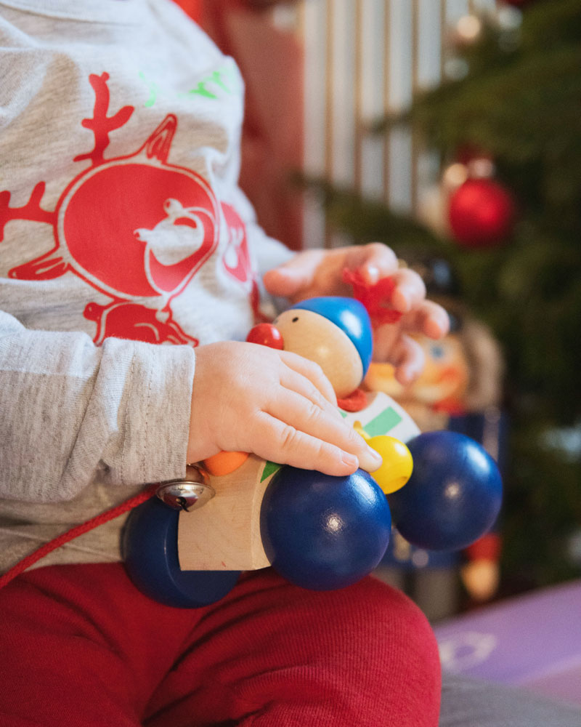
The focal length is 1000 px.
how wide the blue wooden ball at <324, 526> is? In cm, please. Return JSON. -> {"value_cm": 4.6}
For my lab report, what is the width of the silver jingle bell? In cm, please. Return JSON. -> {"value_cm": 2.0}
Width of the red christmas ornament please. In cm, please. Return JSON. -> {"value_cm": 5.8}
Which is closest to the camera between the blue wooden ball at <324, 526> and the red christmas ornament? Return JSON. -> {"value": "blue wooden ball"}
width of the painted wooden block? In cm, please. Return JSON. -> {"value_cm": 3.9}
